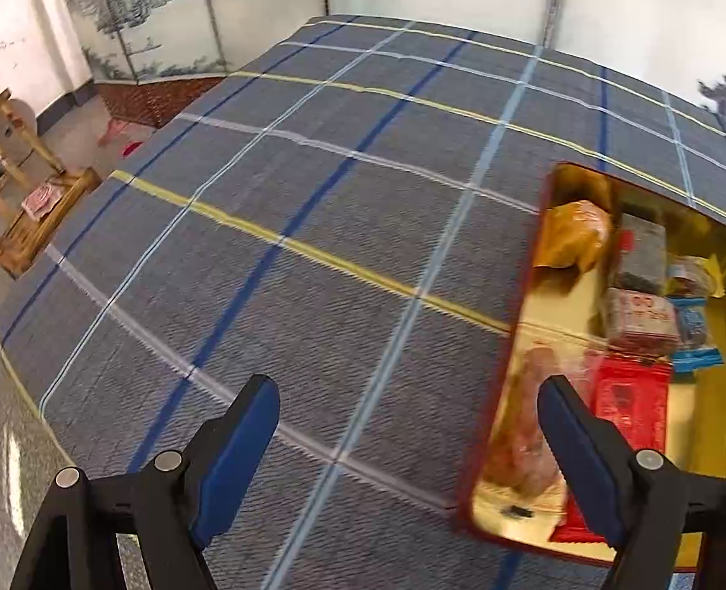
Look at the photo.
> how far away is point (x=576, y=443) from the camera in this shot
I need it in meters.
0.076 m
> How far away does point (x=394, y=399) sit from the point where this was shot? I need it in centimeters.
20.5 cm
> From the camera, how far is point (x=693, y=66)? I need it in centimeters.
42.5 cm
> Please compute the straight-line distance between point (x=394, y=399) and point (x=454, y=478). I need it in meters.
0.053 m
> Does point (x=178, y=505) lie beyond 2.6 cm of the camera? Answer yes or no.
yes
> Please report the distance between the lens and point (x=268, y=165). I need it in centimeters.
32.2 cm
